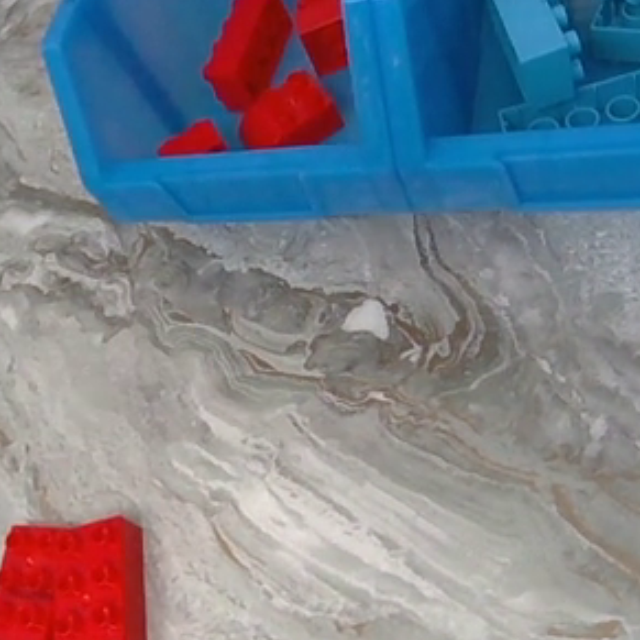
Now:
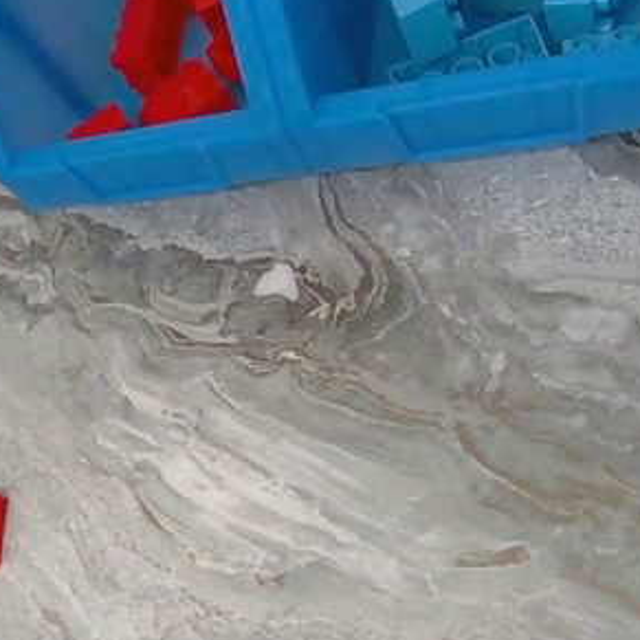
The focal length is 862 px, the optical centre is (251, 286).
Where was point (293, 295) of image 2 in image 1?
[384, 334]
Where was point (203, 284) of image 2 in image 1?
[289, 313]
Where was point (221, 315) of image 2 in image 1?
[307, 347]
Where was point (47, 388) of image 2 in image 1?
[122, 404]
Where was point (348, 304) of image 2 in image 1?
[442, 349]
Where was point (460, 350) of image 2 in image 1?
[559, 409]
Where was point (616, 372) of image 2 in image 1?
out of view
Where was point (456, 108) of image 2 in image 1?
[576, 163]
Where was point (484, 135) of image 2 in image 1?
[601, 191]
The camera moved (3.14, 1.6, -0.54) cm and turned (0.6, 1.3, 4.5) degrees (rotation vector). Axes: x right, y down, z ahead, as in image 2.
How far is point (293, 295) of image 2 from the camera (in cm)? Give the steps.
In image 1: (384, 334)
Lens distortion: small
Corrected for the turn = (384, 334) rotated by (-0.6, -1.3, -4.5) degrees = (368, 333)
Disparity in x = 368 - 293 = 75 px
Pixels from centre = 368 - 251 = 117 px
Depth = (focal length · move right - pixels from centre · move ahead) / disparity = (862 · 3.14 - 117 · (-0.54)) / 75 = (2706.68 - (-63.18)) / 75 = 2769.86 / 75 = 36.9 cm
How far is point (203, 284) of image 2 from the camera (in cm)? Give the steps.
In image 1: (289, 313)
Lens distortion: small
Corrected for the turn = (289, 313) rotated by (-0.6, -1.3, -4.5) degrees = (272, 320)
Disparity in x = 272 - 203 = 69 px
Pixels from centre = 272 - 251 = 21 px
Depth = (focal length · move right - pixels from centre · move ahead) / disparity = (862 · 3.14 - 21 · (-0.54)) / 69 = (2706.68 - (-11.34)) / 69 = 2718.02 / 69 = 39.4 cm
